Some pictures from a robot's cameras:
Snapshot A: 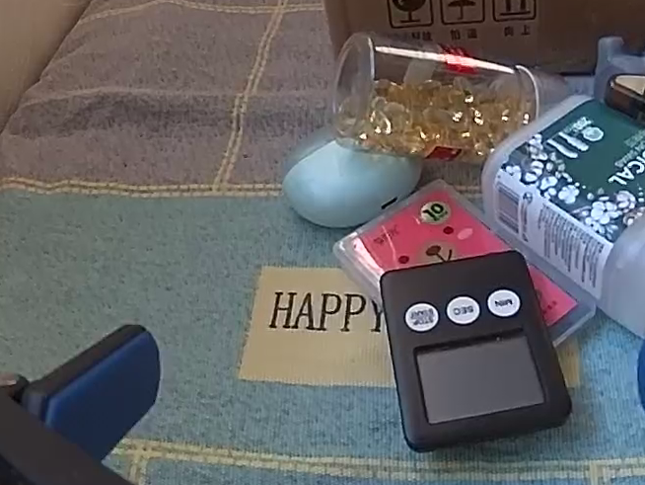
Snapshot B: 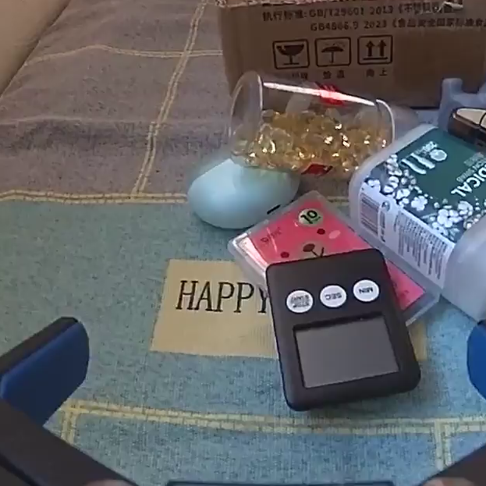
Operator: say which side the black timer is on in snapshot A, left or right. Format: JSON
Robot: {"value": "right"}
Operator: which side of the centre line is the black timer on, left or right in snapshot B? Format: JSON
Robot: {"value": "right"}
